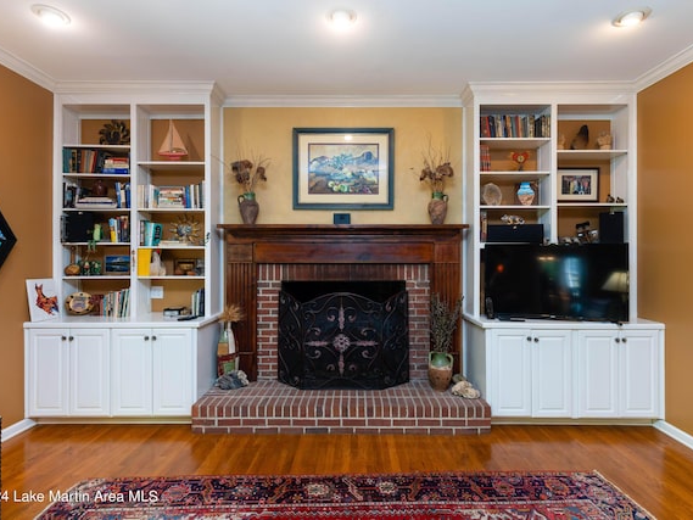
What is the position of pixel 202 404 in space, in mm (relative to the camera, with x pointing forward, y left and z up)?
(2921, 1069, -1080)

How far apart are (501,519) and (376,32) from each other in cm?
283

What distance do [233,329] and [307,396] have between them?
94 centimetres

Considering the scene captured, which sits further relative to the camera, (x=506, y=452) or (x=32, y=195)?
(x=32, y=195)

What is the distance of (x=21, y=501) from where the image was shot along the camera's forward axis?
211cm

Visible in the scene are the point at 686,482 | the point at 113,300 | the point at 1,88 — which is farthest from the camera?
the point at 113,300

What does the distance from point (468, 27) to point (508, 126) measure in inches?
44.7

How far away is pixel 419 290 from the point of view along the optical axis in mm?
3504

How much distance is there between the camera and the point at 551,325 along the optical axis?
2.94m

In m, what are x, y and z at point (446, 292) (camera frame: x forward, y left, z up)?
(3.44, -0.89, -0.29)

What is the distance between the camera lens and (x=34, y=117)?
10.1 ft

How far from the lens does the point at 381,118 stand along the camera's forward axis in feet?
11.6

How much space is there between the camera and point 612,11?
220 centimetres

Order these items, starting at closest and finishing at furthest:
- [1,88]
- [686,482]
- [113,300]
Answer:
[686,482], [1,88], [113,300]

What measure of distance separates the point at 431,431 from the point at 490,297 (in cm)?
113

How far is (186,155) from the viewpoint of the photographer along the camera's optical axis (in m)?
3.48

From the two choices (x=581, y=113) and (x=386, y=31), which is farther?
(x=581, y=113)

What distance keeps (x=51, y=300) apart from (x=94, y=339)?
551 mm

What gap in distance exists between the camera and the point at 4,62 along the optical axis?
9.11 feet

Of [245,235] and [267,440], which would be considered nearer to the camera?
[267,440]

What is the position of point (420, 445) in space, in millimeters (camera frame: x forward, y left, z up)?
(2693, -518, -1287)

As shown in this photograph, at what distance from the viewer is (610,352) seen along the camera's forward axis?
9.58ft

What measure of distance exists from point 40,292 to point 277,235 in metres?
1.87
